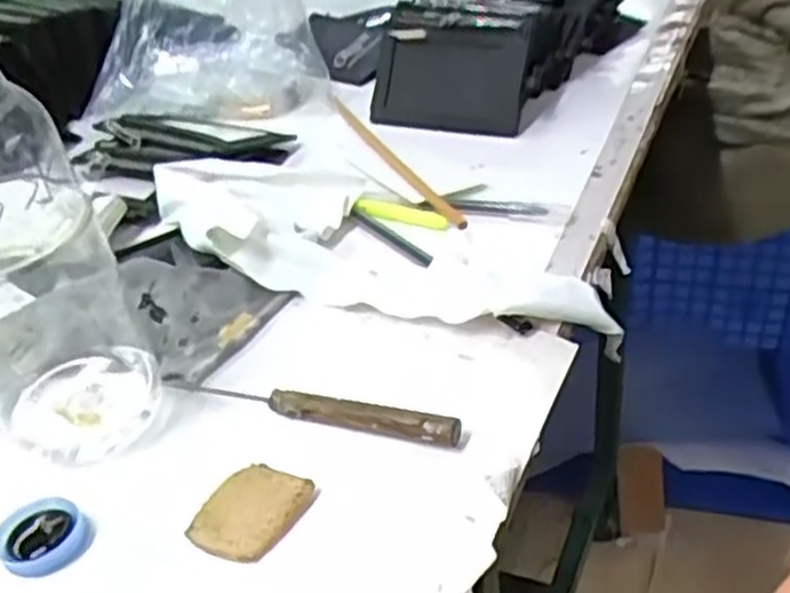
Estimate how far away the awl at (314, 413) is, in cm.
36.1
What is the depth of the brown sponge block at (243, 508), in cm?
32.3
